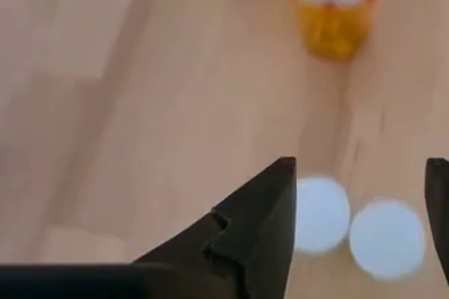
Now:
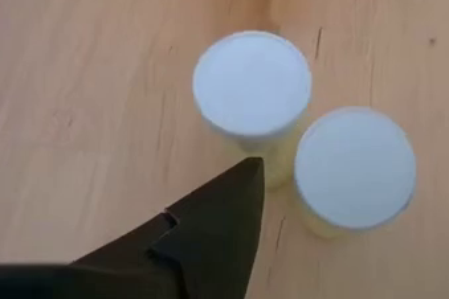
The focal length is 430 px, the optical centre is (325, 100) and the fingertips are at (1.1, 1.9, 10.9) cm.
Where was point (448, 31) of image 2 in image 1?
out of view
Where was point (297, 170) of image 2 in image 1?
[350, 235]
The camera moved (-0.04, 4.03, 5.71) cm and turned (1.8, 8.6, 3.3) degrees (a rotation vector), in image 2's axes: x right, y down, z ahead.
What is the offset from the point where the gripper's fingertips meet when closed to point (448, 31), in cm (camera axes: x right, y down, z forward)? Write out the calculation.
Match in image 1: out of view, so can't triangulate
Depth: about 17.8 cm
Right of the camera = (x - centre x) * depth / focal length = (448 - 325) * 17.8 / 430 = 5.1 cm
Down from the camera = (y - centre y) * depth / focal length = (31 - 100) * 17.8 / 430 = -2.9 cm
Offset = (right, down, depth) - fingertips = (5.1, -2.9, 17.8) - (1.1, 1.9, 10.9) = (4.0, -4.8, 6.9) cm
Would the fingertips close on that exact spot? no
